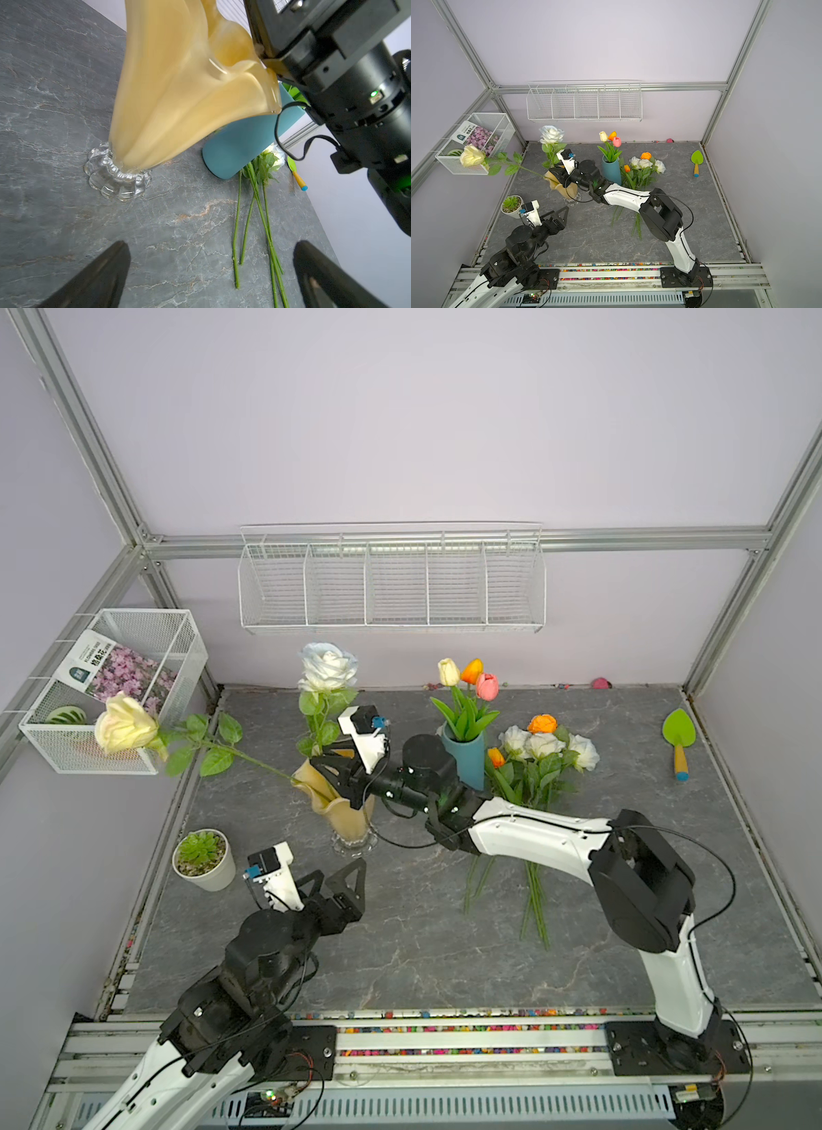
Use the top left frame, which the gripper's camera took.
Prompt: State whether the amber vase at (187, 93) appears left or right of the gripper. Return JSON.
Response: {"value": "left"}

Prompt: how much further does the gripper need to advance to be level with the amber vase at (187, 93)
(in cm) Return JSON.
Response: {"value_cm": 5.5}

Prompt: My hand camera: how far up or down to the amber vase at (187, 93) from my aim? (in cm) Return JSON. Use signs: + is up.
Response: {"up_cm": 6.9}

